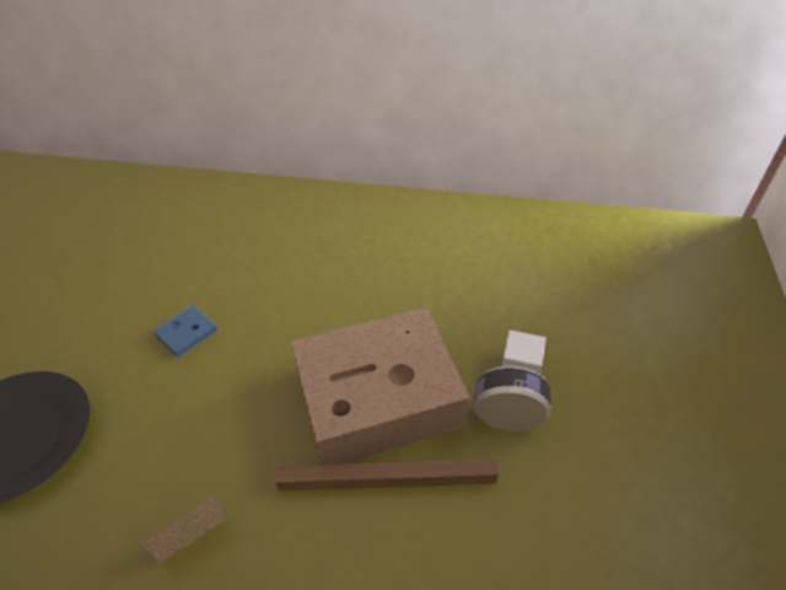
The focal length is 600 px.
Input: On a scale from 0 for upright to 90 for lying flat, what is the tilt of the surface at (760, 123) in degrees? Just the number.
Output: 0
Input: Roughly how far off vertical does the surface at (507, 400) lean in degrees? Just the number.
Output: 0
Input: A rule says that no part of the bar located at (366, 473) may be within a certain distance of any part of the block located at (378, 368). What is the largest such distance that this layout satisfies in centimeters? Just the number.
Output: 0.5
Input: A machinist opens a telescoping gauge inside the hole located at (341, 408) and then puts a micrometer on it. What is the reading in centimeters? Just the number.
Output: 2.2
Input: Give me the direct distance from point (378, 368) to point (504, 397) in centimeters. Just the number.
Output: 14.4
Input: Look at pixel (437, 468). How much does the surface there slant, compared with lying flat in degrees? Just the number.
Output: 0
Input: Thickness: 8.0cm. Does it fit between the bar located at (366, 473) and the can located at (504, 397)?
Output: Nope
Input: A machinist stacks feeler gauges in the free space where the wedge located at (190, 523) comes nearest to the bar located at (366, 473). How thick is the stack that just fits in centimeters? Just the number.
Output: 5.9
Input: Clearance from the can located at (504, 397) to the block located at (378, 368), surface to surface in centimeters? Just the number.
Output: 0.6
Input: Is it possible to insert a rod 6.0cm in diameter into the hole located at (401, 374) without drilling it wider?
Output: Nope
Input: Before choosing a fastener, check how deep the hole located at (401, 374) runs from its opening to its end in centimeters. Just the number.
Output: 1.5
